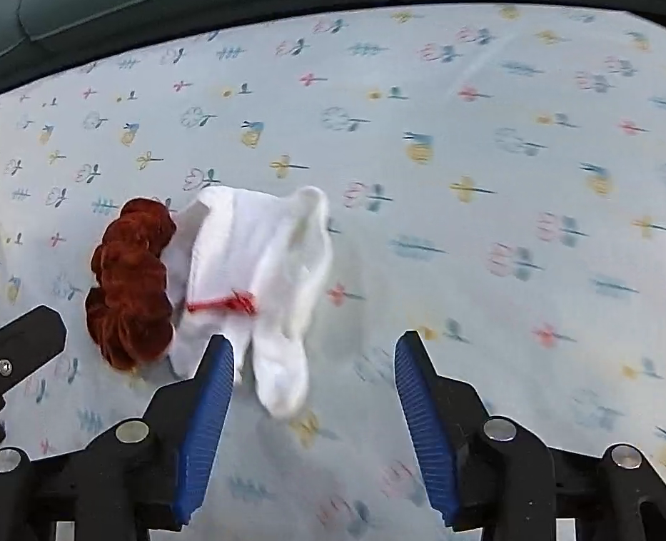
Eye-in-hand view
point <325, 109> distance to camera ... 24.5 cm
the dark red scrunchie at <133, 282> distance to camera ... 18.9 cm
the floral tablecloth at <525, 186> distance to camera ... 20.4 cm
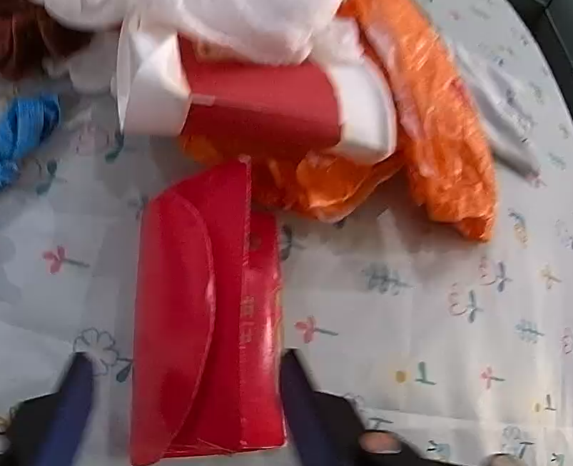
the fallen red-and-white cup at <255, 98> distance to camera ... 13.2 cm
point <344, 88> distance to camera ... 14.2 cm
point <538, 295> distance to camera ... 21.6 cm
